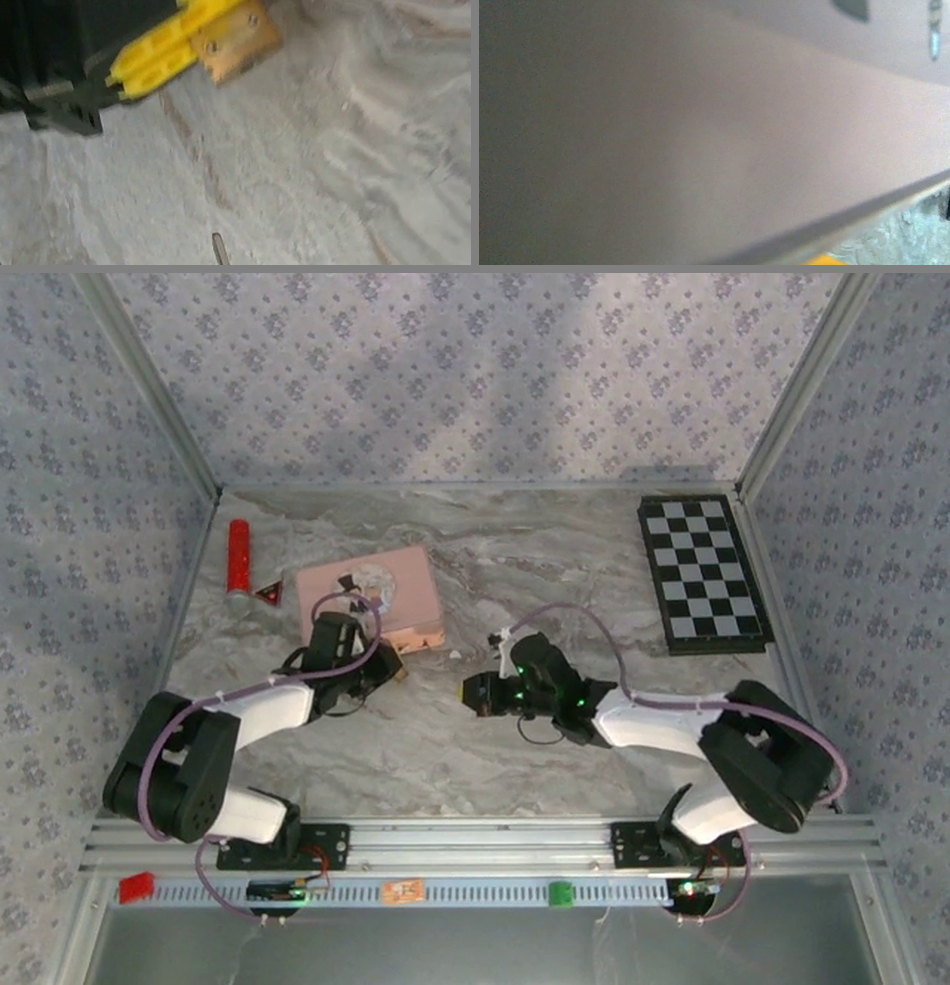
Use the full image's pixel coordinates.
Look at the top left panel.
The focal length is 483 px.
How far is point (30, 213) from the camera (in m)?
0.427
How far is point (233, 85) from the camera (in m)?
0.236
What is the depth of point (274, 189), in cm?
20.5
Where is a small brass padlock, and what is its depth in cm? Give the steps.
Pixel: (244, 46)
Edge pixels: (201, 62), (270, 17)
Size in the image = √((270 - 201)² + (62 - 17)²) = 82 px
Physical size ≈ 3.0 cm
Distance from the camera = focal length × physical size / size in the image = 483 × 3.0 / 82 = 17.7 cm
